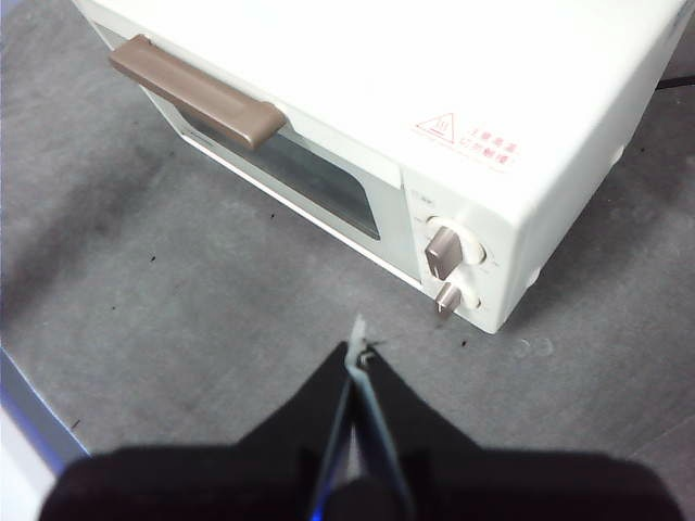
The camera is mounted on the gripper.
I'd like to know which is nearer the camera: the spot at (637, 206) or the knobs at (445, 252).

the knobs at (445, 252)

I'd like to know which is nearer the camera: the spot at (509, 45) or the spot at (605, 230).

the spot at (509, 45)

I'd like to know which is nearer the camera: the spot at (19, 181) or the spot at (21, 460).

the spot at (21, 460)

